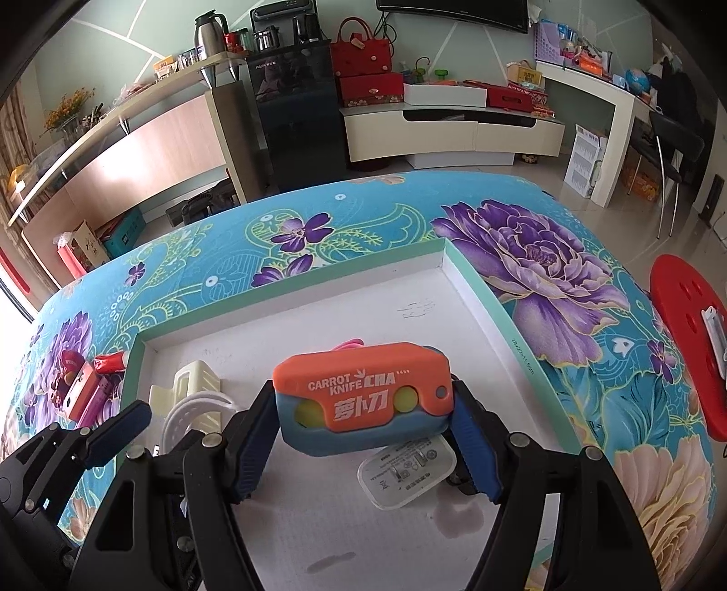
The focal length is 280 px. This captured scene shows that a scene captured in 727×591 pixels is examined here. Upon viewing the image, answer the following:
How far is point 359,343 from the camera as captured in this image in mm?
181

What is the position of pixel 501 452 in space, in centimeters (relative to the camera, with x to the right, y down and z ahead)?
(4.2, 4.2, 6.9)

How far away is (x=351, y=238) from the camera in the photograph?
0.883 ft

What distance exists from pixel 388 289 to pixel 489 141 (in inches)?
55.02

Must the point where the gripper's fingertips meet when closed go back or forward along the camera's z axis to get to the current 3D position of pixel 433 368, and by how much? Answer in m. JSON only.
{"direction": "back", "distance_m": 0.026}

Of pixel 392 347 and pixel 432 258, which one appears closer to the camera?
pixel 392 347

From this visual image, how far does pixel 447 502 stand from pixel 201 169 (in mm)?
1537

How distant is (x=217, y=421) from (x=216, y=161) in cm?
139.0

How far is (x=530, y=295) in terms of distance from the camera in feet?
0.670

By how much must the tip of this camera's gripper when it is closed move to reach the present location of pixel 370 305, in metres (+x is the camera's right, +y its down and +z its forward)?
(0.005, -0.042, 0.089)

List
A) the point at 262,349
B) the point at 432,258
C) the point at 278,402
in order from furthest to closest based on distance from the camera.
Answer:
the point at 432,258 > the point at 262,349 > the point at 278,402

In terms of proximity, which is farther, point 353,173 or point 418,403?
point 353,173

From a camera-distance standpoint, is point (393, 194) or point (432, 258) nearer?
point (432, 258)

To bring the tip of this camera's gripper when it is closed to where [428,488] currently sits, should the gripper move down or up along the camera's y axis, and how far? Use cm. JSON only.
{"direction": "down", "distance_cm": 3.9}

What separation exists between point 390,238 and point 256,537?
0.882ft

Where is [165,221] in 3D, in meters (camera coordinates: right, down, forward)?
(-1.182, -0.549, 1.299)

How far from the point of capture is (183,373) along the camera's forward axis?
0.167 m

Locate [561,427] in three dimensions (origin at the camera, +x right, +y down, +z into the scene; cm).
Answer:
(11.5, 6.6, 12.0)

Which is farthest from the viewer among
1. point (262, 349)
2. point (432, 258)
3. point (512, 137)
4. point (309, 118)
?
point (512, 137)

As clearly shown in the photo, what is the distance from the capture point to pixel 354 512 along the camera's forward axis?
5.03 inches

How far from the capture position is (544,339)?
0.178 m

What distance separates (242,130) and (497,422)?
1.265 meters

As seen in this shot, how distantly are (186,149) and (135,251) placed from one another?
3.524 ft

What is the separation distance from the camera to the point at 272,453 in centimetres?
15.3

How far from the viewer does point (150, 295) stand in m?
0.259

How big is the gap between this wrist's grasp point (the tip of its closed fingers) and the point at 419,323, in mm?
89

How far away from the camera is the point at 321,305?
22.2 centimetres
